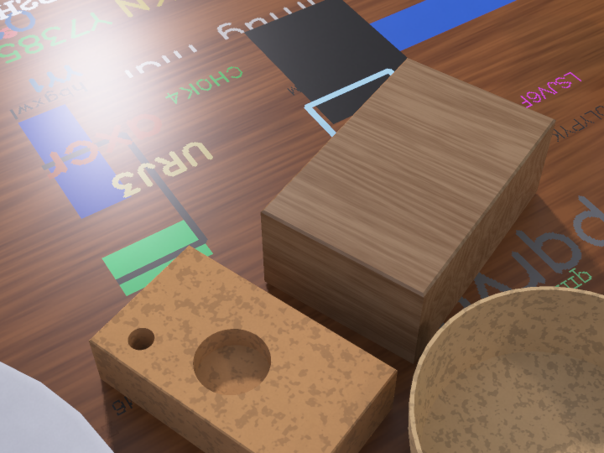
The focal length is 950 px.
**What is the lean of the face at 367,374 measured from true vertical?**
90°.

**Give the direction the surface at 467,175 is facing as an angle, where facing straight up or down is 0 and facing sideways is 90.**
0°.

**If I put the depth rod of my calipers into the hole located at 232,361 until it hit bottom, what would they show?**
1 cm.

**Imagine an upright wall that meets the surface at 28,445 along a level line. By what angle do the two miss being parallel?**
69°.

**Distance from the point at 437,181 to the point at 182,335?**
10 cm.

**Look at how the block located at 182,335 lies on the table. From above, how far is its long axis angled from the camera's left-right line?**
36°.

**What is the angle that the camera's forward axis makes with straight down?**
41°.

